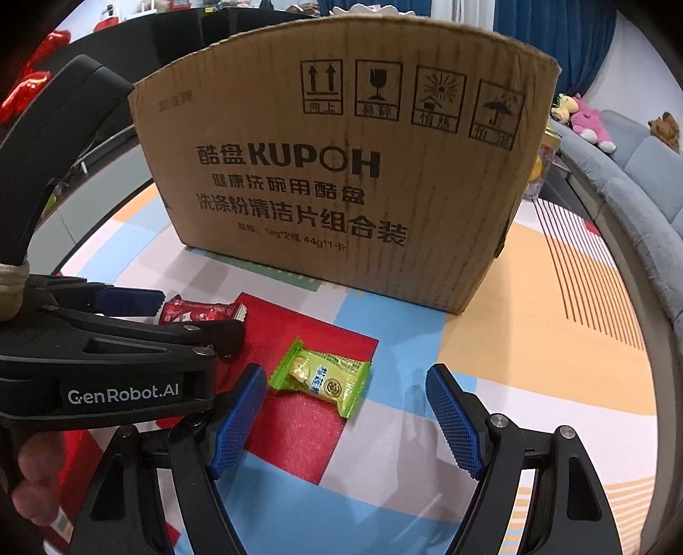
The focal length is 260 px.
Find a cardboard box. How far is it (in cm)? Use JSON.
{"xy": [363, 153], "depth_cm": 9.4}
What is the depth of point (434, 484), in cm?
9.6
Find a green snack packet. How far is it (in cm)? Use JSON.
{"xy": [333, 378], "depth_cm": 12.0}
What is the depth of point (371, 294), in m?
0.17
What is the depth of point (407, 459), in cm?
10.5
